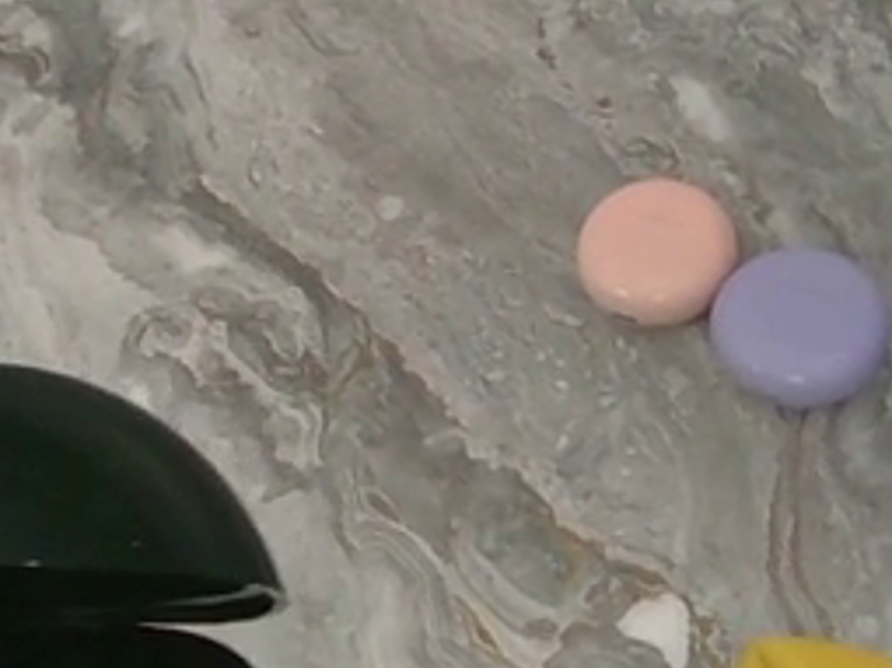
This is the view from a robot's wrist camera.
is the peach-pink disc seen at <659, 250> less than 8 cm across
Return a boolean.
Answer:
true
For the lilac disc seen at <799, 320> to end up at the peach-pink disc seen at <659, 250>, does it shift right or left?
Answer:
left
